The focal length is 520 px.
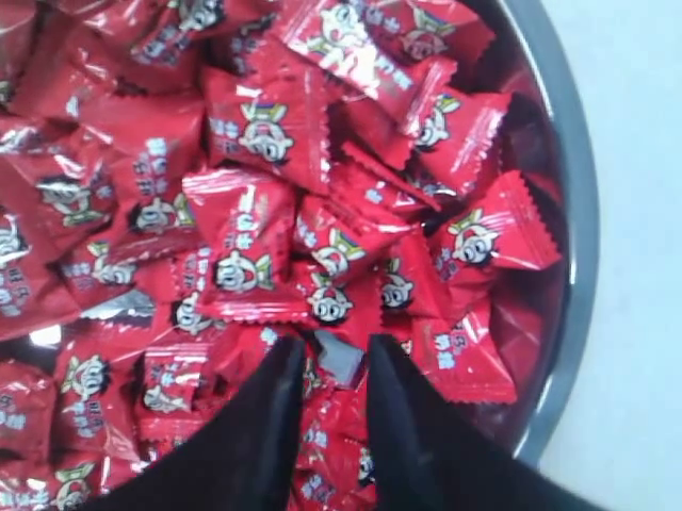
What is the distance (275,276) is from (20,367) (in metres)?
0.083

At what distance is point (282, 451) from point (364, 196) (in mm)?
66

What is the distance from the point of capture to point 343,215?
13.0 cm

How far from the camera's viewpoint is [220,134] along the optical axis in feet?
0.432

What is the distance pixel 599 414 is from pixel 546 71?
123 millimetres

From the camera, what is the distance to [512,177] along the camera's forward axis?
0.140m

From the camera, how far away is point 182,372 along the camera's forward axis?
15.1cm

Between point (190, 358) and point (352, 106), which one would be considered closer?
point (352, 106)

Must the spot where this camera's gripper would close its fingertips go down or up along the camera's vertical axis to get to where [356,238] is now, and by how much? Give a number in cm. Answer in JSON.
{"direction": "up", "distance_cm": 3.1}

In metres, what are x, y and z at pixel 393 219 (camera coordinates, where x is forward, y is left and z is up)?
(0.128, -0.013, 0.003)

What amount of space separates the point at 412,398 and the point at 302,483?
0.093 meters

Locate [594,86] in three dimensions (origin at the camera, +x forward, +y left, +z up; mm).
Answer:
(161, -78, 45)

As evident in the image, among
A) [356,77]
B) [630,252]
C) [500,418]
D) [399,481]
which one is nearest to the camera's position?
[399,481]

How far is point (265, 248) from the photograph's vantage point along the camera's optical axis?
137 mm

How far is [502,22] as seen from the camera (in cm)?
12.2

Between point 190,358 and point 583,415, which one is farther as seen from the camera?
point 583,415

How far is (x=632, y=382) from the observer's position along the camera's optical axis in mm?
180

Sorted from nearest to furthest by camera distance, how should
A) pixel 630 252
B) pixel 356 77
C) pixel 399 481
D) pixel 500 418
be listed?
pixel 399 481
pixel 356 77
pixel 500 418
pixel 630 252

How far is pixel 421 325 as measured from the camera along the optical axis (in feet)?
0.503

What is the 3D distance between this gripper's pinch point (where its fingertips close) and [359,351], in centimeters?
3.9

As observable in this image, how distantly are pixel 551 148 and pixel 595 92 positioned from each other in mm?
48

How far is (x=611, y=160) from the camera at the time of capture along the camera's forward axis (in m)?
0.166

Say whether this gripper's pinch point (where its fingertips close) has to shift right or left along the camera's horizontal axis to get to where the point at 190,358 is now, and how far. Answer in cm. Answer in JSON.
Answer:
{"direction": "left", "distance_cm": 4.2}

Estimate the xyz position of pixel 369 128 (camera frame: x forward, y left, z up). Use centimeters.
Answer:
(13.1, -0.8, 2.6)

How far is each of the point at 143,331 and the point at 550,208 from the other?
0.120 meters

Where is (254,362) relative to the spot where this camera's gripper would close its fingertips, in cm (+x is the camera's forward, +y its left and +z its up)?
(2.2, 2.2, -0.3)

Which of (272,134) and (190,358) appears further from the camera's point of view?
(190,358)
